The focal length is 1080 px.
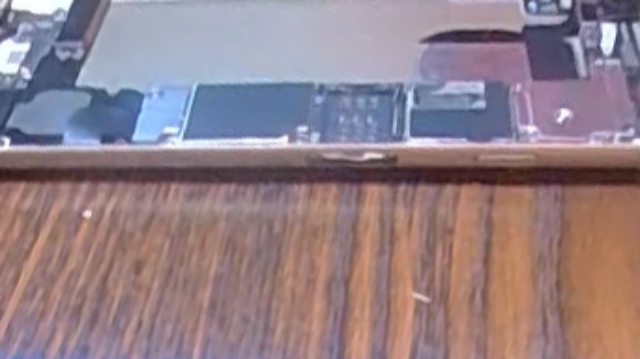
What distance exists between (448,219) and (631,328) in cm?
3.6

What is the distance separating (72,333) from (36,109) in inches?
2.19

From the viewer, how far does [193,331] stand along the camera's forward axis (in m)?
0.161

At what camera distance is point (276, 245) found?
174 mm

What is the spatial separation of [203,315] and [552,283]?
0.176 feet

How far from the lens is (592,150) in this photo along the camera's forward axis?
0.590 ft

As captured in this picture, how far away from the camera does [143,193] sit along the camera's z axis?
0.189 metres

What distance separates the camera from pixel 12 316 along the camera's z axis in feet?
0.542

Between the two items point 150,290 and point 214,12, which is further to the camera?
point 214,12

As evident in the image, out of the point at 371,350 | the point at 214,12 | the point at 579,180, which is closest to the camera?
the point at 371,350

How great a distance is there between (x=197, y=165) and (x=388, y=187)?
3.3cm

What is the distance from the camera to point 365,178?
0.613 ft

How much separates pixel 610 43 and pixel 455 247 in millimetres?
66

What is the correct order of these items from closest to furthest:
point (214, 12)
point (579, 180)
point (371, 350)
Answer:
point (371, 350) → point (579, 180) → point (214, 12)

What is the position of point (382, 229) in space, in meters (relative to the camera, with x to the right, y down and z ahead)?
(0.010, 0.008, 0.179)

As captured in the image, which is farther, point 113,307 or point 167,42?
point 167,42

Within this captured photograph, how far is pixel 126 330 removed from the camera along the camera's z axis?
162mm

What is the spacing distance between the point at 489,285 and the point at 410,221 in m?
0.021

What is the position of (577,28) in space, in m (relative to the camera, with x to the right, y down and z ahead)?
(0.050, -0.029, 0.214)

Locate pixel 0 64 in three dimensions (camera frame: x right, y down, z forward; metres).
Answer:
(-0.063, -0.023, 0.212)

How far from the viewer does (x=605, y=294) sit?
0.162 m

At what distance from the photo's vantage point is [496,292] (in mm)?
165

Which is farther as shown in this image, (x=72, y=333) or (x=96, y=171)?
(x=96, y=171)
